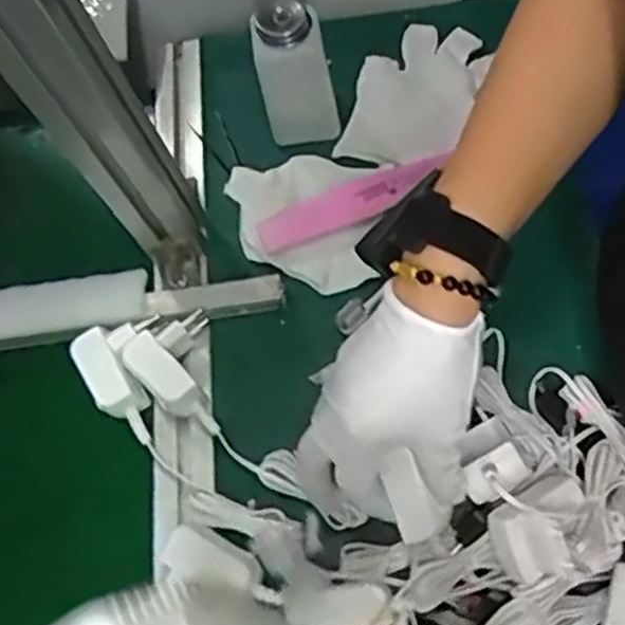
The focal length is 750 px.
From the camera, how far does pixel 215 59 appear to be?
656mm

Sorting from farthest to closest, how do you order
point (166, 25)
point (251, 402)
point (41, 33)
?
point (166, 25) > point (251, 402) > point (41, 33)

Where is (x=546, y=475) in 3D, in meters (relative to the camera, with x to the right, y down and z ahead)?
(0.149, 0.103, 0.478)

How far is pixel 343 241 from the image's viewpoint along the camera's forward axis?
1.864ft

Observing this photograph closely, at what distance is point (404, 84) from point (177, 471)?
0.36m

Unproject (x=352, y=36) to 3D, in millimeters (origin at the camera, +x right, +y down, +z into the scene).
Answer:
(34, -240, 637)

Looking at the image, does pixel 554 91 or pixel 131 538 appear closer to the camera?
pixel 554 91

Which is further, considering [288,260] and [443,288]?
[288,260]

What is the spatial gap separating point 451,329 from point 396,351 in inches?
1.18

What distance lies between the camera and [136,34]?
742mm

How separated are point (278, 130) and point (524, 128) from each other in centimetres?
26.0

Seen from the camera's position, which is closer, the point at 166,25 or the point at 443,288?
the point at 443,288

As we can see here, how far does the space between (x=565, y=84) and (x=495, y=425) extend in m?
0.22

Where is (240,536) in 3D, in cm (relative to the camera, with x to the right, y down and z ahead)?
(-4.3, 13.9, 50.0)

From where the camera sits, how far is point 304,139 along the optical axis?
61.2 cm

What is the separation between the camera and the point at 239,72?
634 millimetres

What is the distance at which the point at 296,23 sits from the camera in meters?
0.51

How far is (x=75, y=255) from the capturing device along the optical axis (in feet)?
2.02

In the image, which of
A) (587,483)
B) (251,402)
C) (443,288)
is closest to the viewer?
(443,288)

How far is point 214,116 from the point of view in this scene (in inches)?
25.44

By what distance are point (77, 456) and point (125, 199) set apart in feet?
0.59

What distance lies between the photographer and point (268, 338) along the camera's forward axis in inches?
22.47

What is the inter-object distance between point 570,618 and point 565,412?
4.79 inches
